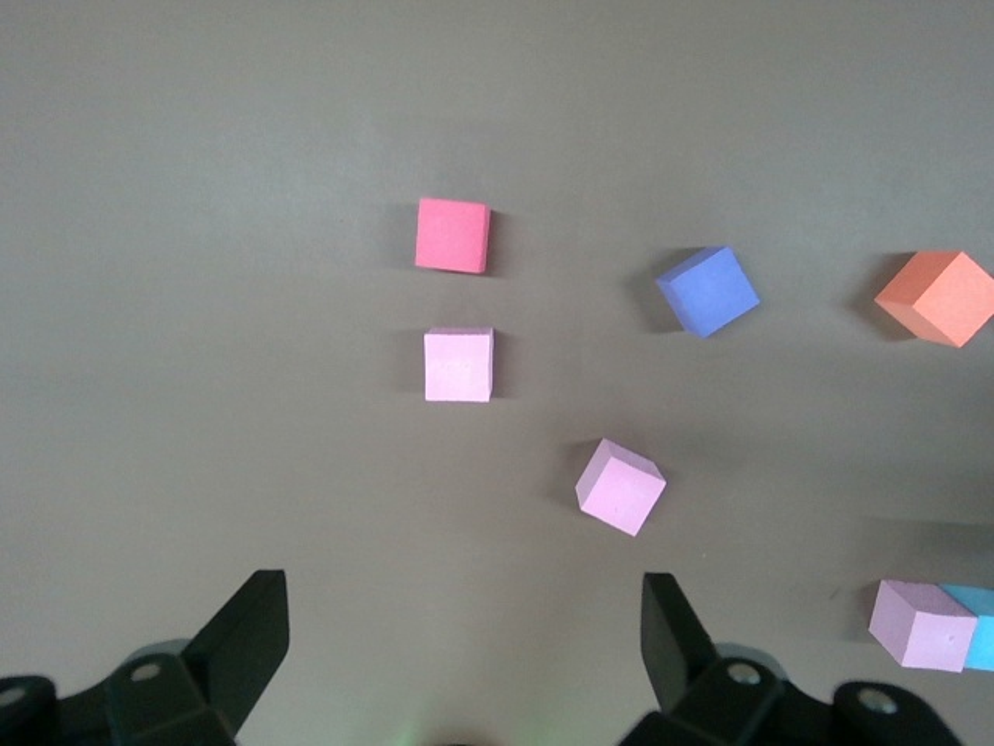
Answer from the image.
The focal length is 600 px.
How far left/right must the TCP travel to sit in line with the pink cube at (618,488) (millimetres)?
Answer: right: 121
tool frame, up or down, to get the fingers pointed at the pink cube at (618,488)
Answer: down
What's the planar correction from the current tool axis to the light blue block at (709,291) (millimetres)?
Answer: right: 194, up: 108
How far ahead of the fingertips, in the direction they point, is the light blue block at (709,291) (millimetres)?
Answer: 381
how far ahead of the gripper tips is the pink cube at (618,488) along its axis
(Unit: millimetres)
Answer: 405
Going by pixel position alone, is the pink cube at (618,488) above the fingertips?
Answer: yes
